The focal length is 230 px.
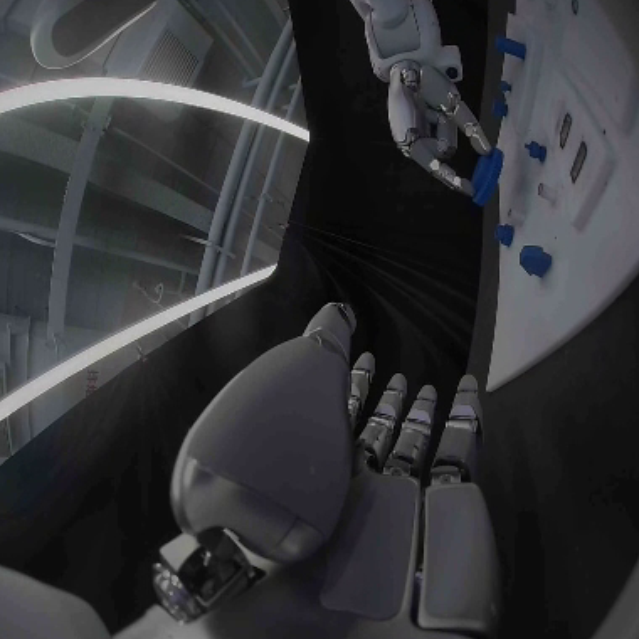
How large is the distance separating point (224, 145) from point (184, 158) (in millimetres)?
523

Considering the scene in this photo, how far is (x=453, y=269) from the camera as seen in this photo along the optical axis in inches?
40.33

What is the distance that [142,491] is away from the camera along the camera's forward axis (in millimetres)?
435

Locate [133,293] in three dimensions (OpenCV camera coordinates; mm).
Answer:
(-1738, -199, 1729)

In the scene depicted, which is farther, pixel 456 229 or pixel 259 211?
pixel 259 211

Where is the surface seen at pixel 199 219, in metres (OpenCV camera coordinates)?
(-1.217, -0.826, 2.078)

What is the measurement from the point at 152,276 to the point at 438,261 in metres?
2.35

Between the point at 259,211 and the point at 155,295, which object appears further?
the point at 259,211

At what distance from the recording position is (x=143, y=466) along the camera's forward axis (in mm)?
484

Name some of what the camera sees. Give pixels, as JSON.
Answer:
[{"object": "gear", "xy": [490, 175]}]

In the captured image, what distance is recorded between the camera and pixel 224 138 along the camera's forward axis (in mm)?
2086

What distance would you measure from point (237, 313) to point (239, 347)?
7.80 inches

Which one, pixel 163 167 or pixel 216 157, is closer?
pixel 163 167

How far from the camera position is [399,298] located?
989 mm

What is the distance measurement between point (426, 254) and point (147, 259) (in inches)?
88.60

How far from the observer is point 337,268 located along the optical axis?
3.868ft

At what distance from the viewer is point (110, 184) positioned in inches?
48.33

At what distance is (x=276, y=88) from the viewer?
2.07m
